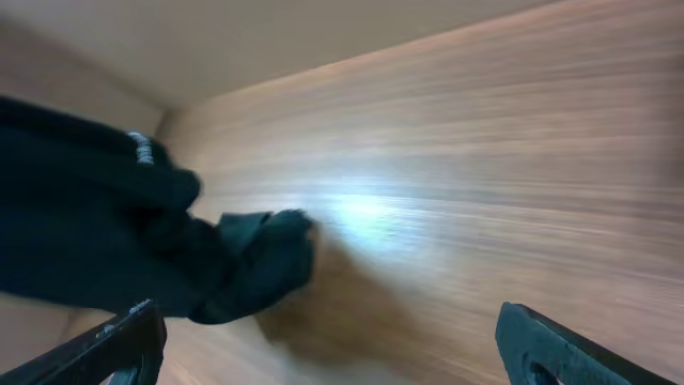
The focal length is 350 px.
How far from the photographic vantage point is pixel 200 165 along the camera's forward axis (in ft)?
2.35

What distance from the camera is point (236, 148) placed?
0.65 meters

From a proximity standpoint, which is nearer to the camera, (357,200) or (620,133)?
(620,133)

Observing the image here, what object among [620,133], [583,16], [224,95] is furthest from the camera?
[224,95]

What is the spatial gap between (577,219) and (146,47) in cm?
76.4

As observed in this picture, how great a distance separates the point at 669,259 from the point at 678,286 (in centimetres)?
1.8

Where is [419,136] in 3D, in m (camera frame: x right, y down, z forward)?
(0.094, -0.064, 0.405)

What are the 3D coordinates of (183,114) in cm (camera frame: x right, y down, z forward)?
(-40.0, -19.6, 88.8)

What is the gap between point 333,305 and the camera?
0.38 meters

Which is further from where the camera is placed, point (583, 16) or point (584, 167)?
point (583, 16)

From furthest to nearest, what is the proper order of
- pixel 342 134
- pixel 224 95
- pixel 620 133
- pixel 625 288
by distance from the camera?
pixel 224 95, pixel 342 134, pixel 620 133, pixel 625 288

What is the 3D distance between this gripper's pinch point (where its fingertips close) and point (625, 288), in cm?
25.2

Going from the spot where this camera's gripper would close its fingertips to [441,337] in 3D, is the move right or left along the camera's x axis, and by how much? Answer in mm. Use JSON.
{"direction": "right", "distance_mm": 90}

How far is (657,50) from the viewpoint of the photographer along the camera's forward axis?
0.946 ft

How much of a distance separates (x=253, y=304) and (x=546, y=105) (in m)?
0.35

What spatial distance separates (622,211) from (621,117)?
0.08m

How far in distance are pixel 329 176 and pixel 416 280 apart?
0.627 feet

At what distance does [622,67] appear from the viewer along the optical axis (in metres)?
0.30

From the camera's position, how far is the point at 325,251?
0.42 meters

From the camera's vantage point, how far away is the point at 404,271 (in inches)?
13.74

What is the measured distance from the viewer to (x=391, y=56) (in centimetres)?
49.0

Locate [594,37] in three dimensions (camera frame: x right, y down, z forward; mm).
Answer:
(242, -145, 324)

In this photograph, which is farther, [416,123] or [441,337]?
[416,123]

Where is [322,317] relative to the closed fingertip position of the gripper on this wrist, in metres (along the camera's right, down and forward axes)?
(-0.018, 0.106, 0.292)

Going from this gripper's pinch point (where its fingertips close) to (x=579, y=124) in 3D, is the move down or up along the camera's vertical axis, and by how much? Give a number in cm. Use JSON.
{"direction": "up", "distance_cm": 9.3}

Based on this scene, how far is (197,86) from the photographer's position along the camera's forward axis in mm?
783

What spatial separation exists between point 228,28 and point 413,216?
1.398 feet
